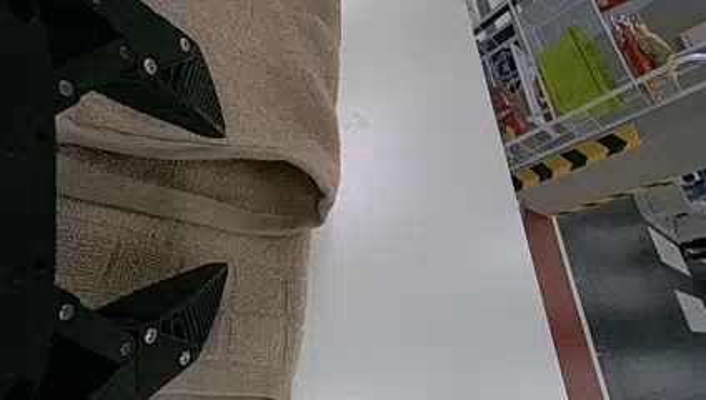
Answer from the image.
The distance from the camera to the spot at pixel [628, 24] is 136 cm.
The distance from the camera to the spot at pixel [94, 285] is 17 cm.
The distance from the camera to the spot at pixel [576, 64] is 146 cm.
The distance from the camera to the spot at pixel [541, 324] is 44 cm.
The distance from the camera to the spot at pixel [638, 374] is 303 cm.
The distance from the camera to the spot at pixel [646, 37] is 129 cm.
